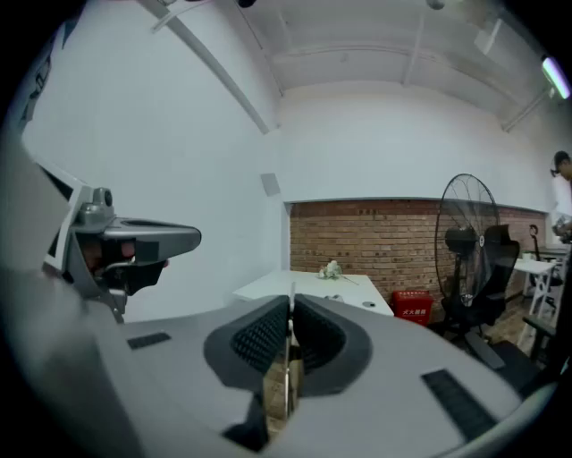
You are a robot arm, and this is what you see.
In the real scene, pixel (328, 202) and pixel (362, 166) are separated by 0.48 m, point to point.
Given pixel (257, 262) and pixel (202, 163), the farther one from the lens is pixel (257, 262).
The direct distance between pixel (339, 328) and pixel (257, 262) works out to 1.15 m.
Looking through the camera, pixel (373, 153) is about 1.07 m away.
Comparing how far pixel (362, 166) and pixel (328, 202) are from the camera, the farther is pixel (328, 202).
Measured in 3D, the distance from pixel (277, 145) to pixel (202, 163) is 0.87 m.
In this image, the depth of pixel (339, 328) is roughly 0.06 m.
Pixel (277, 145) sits 1.26 m from the camera.
